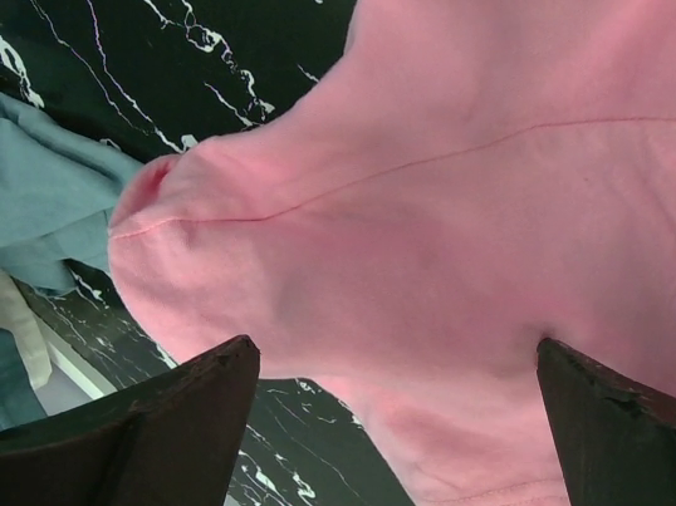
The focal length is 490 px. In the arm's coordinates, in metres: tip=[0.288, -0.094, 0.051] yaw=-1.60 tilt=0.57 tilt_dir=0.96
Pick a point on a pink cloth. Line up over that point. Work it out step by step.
Pink cloth: pixel (525, 161)
Where the gripper would land: (410, 334)
Gap right in the image ≈ 0.024 m
Gap up in the image ≈ 0.056 m
Image right, in the arm's axes = (cos(yaw), sin(yaw)) = (cos(-1.60), sin(-1.60)) = (-0.029, -1.000)
Image up, in the arm's axes = (-sin(yaw), cos(yaw)) = (1.000, -0.029)
Move = gap right · image right + gap up · image up = 0.024 · (-0.029, -1.000) + 0.056 · (1.000, -0.029) = (0.055, -0.026) m
New position = tip + move = (0.288, -0.094) + (0.055, -0.026) = (0.343, -0.120) m
Length of the move = √(0.055² + (-0.026)²) = 0.061 m
Lined up before moving (within 0.02 m)? 0.061 ≥ 0.02, so no
